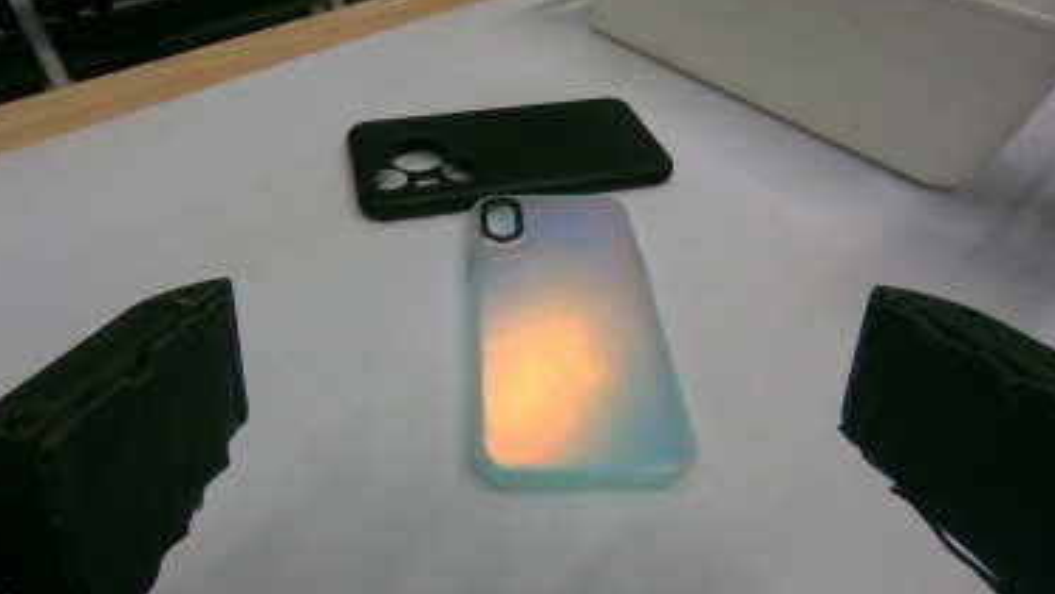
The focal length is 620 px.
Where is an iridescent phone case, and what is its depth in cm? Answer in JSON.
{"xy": [569, 343], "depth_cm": 24.4}
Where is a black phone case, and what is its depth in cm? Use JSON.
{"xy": [504, 156], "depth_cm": 31.8}
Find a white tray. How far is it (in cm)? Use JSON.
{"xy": [864, 57], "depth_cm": 31.7}
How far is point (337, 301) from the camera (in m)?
0.26
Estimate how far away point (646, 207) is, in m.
0.31
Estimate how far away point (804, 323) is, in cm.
25.8
